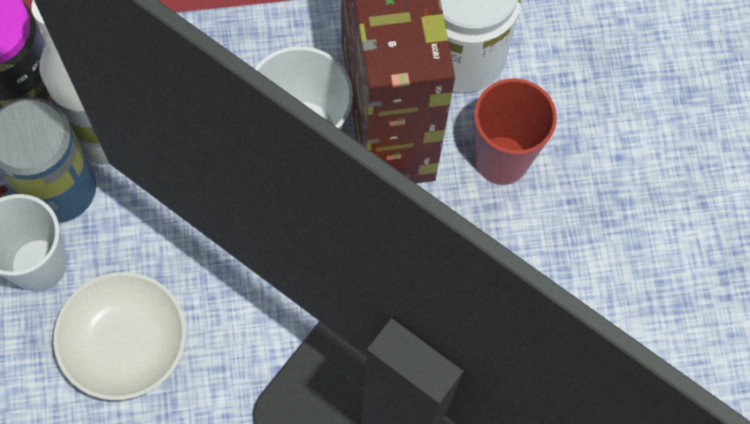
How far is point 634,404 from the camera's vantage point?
0.62 meters

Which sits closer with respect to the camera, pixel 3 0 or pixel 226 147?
pixel 226 147

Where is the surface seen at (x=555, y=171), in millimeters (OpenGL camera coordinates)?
(160, 36, -1130)

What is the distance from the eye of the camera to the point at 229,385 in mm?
1059

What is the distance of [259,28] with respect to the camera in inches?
46.10

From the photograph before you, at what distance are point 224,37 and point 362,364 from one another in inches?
13.04

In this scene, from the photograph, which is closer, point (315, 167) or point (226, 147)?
point (315, 167)

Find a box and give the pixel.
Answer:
[399, 80]

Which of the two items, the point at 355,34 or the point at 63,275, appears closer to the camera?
the point at 355,34

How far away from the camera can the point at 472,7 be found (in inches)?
41.10

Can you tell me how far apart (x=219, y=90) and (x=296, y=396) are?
449 mm

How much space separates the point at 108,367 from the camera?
1.06 meters

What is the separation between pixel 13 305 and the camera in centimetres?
107.8

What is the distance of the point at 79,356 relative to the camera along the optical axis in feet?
3.46

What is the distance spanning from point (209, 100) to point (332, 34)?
1.660 ft

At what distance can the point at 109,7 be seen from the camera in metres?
0.66

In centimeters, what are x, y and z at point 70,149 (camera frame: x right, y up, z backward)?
(-24.0, 4.9, -100.9)

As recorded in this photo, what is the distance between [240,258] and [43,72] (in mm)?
214
